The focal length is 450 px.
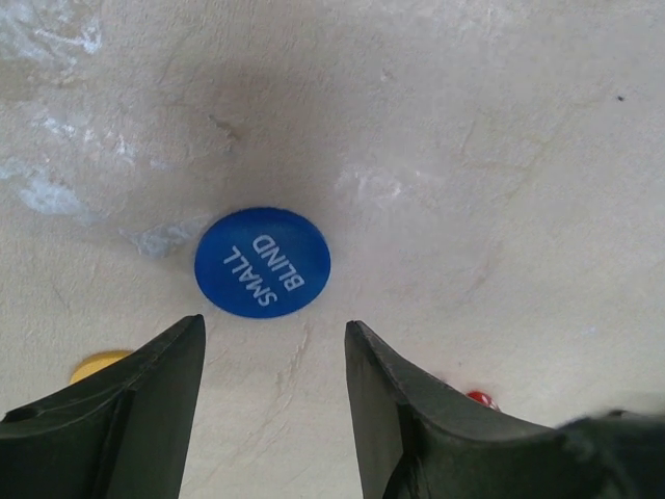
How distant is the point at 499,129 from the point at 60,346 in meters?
0.181

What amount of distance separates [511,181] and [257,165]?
0.087 m

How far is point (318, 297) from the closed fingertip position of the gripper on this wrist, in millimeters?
34

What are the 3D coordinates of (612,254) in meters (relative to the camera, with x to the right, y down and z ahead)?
(0.112, 0.002, 0.188)

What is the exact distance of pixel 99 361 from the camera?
0.575ft

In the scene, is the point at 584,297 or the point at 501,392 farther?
the point at 501,392

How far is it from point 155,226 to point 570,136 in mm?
140

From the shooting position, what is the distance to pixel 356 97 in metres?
0.132

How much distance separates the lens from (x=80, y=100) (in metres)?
0.119

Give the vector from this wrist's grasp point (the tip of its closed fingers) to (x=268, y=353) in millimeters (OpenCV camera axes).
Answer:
(-9, 20, 45)

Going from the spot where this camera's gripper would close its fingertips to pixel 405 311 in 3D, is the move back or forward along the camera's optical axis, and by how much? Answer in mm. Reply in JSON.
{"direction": "forward", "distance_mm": 43}

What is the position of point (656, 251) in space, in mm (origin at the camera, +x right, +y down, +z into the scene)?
(130, 1, 191)

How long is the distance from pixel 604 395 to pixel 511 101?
192mm

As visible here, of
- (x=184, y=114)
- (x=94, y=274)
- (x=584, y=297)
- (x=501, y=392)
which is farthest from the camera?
(x=501, y=392)

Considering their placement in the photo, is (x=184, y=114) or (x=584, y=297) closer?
(x=184, y=114)

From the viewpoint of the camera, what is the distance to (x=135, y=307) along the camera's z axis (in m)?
0.165

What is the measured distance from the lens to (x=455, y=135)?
0.145m

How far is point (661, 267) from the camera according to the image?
198 mm

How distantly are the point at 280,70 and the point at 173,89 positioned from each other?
3.0cm

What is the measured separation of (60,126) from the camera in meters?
0.122

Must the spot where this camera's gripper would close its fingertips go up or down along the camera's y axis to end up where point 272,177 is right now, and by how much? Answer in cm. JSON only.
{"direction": "up", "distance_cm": 4.8}

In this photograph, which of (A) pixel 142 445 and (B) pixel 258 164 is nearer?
(A) pixel 142 445

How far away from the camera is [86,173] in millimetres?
131

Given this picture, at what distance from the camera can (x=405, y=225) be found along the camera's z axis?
0.163 metres

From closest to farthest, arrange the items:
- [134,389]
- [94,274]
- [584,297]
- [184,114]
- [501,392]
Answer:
[134,389]
[184,114]
[94,274]
[584,297]
[501,392]

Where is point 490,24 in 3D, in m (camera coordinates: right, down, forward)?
(0.043, -0.062, 0.126)
